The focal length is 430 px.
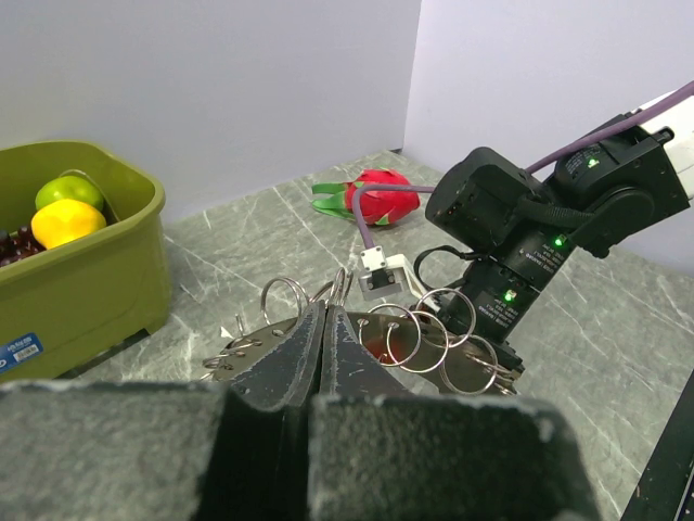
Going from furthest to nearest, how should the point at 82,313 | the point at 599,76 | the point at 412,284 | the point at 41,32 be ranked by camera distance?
the point at 599,76 > the point at 41,32 > the point at 82,313 > the point at 412,284

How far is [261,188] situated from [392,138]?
14.12 inches

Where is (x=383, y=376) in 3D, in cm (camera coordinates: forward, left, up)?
(8.5, -0.8, -2.3)

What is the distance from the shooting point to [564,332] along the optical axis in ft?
1.792

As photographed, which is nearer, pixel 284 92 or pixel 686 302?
pixel 686 302

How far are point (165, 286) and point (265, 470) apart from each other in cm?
49.5

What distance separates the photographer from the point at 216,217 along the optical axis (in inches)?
29.01

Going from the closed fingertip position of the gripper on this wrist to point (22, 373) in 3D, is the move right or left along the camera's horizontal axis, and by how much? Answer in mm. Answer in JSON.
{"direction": "left", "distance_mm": 300}

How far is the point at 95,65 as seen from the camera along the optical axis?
21.53 inches

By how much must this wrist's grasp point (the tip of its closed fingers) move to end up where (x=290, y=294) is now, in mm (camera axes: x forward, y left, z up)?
(435, 70, -25)

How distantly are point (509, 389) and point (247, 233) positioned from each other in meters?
0.489

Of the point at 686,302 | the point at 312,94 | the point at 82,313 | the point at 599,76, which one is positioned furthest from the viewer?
the point at 312,94

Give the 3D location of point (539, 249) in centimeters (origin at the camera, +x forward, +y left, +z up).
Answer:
(32.5, -14.9, 1.1)

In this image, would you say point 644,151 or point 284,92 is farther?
point 284,92

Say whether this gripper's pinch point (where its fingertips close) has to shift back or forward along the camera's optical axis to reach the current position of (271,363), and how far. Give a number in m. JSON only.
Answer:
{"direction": "back", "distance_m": 0.058}

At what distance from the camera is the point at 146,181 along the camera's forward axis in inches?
18.74

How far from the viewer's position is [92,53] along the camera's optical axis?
0.537 meters

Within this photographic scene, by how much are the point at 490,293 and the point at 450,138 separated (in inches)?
26.39

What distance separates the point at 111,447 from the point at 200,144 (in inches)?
28.83

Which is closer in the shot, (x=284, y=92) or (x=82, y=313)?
(x=82, y=313)

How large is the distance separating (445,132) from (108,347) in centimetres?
77.3

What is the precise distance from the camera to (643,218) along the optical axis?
28.6cm

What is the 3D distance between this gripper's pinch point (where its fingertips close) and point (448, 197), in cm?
20.5

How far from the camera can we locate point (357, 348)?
10.1 cm

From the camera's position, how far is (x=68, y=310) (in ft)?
1.324

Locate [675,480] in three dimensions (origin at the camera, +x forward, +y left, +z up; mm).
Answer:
(397, -311, -205)

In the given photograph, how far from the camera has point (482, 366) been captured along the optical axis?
325 mm
